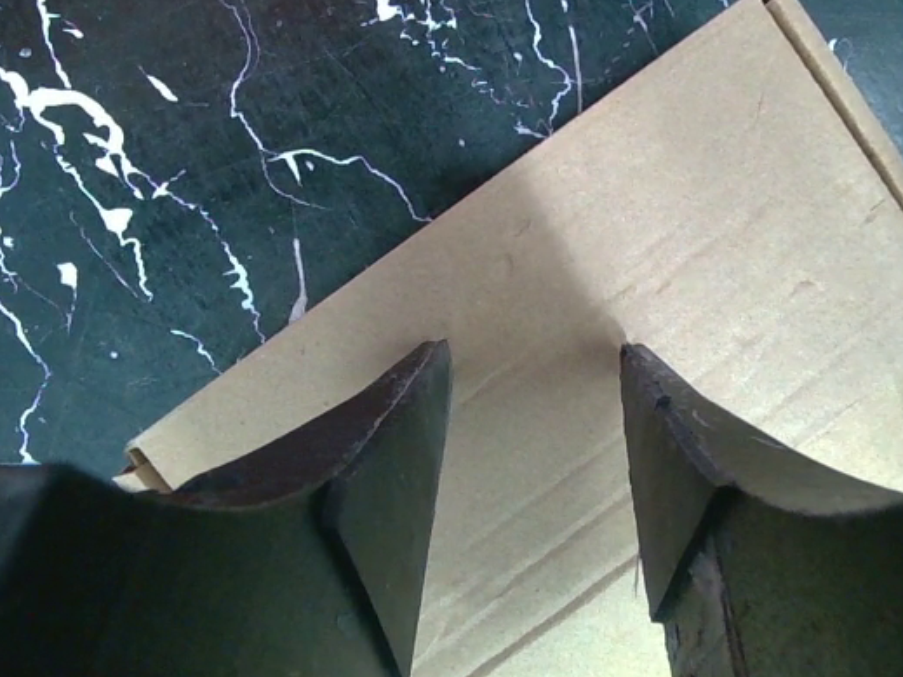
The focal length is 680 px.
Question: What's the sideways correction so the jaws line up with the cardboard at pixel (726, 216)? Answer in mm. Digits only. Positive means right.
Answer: 44

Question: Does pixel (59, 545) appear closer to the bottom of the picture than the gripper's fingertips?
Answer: yes

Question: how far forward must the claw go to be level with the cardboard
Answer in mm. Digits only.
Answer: 28

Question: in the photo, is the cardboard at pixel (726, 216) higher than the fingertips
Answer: yes

